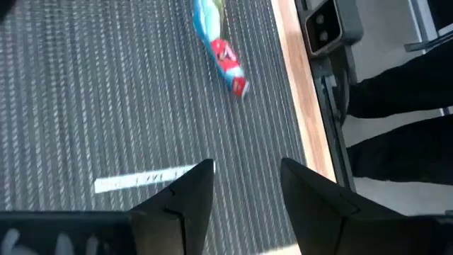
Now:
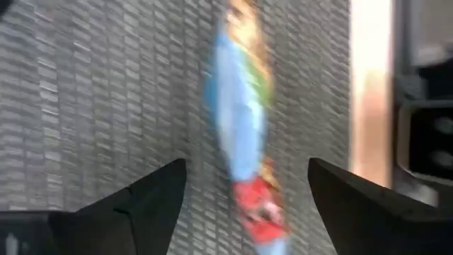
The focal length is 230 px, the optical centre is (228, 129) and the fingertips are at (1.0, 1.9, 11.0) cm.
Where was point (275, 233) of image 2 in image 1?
[233, 64]
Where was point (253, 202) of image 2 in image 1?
[219, 51]
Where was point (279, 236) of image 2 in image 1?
[235, 65]
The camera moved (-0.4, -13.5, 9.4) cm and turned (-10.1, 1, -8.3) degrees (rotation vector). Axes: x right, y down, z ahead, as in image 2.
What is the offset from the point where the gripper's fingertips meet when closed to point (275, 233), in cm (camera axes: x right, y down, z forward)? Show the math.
Match in image 1: (233, 64)
Lens distortion: small
Corrected for the turn = (233, 64) rotated by (10.1, -1, 8.3) degrees = (242, 19)
Parallax in y = 19 − 233 = -214 px
Pixels from centre = 19 − 129 = -110 px
Depth = (focal length × move down − pixels from centre × move ahead) / parallax = (230 × (-13.5) − (-110) × 9.4) / (-214) = (-3105 − (-1034)) / (-214) = -2071 / (-214) = 9.7 cm
Right of the camera = (x − centre x) × depth / focal length = (275 − 228) × 9.7 / 230 = 2.0 cm
Down from the camera = (y − centre y) × depth / focal length = (233 − 129) × 9.7 / 230 = 4.4 cm
From the fingertips = (right, down, depth) − fingertips = (2.0, 4.4, 9.7) − (1.0, 1.9, 11.0) = (1.0, 2.5, -1.3) cm
Would the fingertips close on that exact spot? no
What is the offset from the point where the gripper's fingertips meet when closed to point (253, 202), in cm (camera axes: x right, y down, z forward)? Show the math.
Match in image 1: (219, 51)
Lens distortion: small
Corrected for the turn = (219, 51) rotated by (10.1, -1, 8.3) degrees = (229, 2)
Parallax in y = 2 − 202 = -200 px
Pixels from centre = 2 − 129 = -127 px
Depth = (focal length × move down − pixels from centre × move ahead) / parallax = (230 × (-13.5) − (-127) × 9.4) / (-200) = (-3105 − (-1193.8)) / (-200) = -1911.2 / (-200) = 9.6 cm
Right of the camera = (x − centre x) × depth / focal length = (253 − 228) × 9.6 / 230 = 1.0 cm
Down from the camera = (y − centre y) × depth / focal length = (202 − 129) × 9.6 / 230 = 3.0 cm
From the fingertips = (right, down, depth) − fingertips = (1.0, 3.0, 9.6) − (1.0, 1.9, 11.0) = (0.0, 1.1, -1.4) cm
Would the fingertips close on that exact spot? yes
